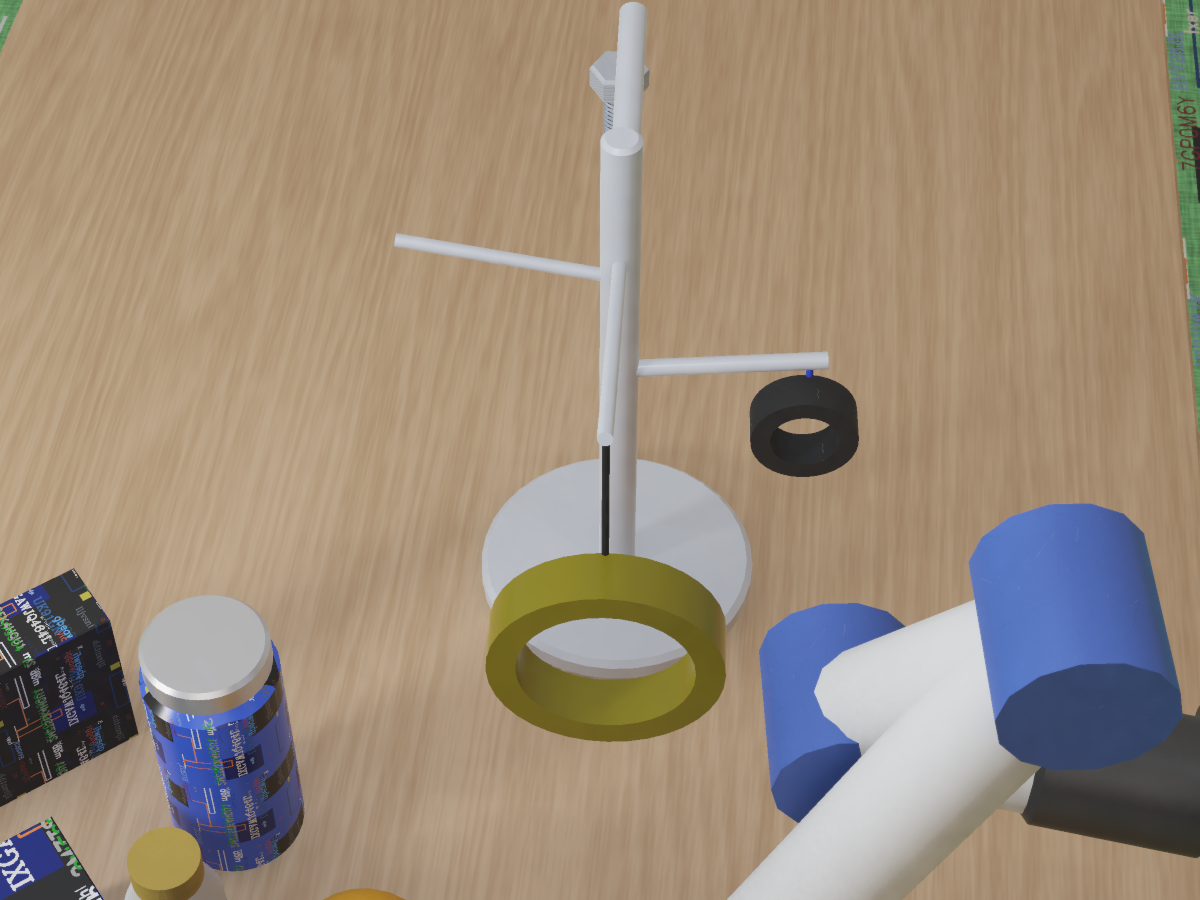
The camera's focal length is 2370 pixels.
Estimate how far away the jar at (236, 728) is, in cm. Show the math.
Actual size ~ 5.8 cm
Opposite edges: (155, 748), (288, 716)
Apparent size = sqrt((288 - 155)**2 + (748 - 716)**2) = 137 px
Distance from the camera = focal length * actual size / apparent size = 2370 * 5.8 / 137 = 100.3 cm
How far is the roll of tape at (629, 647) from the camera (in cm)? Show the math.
Actual size ~ 9.9 cm
Opposite edges: (487, 647), (725, 647)
Apparent size = 725 - 487 = 238 px
Distance from the camera = focal length * actual size / apparent size = 2370 * 9.9 / 238 = 98.6 cm
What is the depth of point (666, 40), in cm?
148.8
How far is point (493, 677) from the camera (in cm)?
100.1
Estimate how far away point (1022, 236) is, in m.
1.37
